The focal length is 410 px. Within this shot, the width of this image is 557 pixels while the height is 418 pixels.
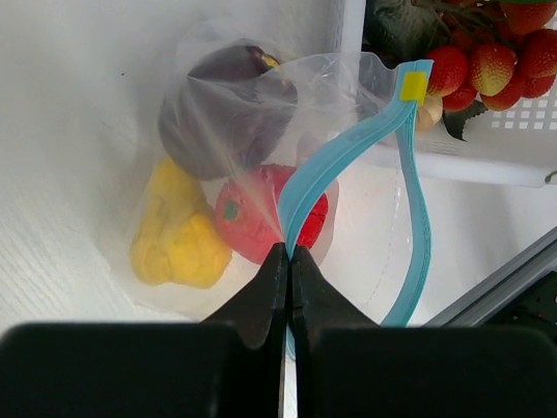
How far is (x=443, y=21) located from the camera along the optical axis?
0.30 m

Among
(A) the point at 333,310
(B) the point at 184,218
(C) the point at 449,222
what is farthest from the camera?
(C) the point at 449,222

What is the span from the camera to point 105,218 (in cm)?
30.2

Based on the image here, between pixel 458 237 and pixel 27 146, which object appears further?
pixel 458 237

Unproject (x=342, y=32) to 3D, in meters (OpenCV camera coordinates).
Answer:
(0.039, -0.106, 0.239)

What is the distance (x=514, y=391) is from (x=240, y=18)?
12.96 inches

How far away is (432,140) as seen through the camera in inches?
13.64

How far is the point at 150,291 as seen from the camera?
0.32m

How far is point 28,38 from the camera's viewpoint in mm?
266

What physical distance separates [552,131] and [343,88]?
25.6 centimetres

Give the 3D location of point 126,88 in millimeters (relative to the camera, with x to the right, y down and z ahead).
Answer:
(-109, -86, 292)

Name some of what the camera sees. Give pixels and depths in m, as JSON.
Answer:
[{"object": "blue-teal zipper", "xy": [327, 164], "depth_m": 0.138}]

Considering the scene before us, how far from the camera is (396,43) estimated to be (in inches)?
12.62

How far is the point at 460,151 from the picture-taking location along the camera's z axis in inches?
12.37

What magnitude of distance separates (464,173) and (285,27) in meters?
0.18

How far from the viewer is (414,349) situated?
0.105 feet

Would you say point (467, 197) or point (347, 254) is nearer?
point (347, 254)

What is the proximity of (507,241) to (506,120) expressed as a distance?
0.498ft
